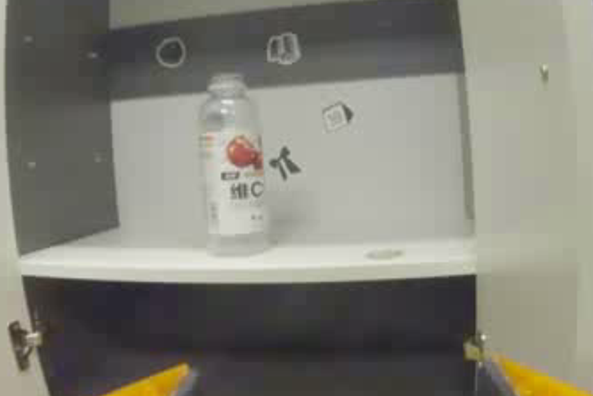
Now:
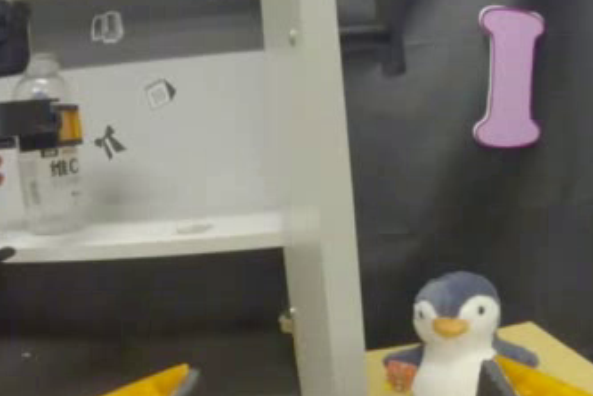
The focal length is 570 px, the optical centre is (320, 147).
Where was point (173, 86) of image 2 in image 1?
[350, 109]
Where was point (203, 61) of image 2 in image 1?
[381, 84]
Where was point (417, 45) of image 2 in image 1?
hidden
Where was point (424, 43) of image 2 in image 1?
out of view
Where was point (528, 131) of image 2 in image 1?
out of view
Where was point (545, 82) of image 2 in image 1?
out of view
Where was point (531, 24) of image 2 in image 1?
out of view
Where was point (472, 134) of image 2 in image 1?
out of view
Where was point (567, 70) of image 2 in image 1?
out of view
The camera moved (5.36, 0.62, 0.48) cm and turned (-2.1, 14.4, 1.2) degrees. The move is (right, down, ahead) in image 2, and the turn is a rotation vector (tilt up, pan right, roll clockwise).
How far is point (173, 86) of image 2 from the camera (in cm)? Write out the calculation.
Same point in image 1: (350, 109)
Lens distortion: too large to triangulate
Depth by eye ~ 76.8 cm
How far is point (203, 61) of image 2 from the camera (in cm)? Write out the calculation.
Same point in image 1: (381, 84)
Lens distortion: too large to triangulate
Depth by eye ~ 77.0 cm
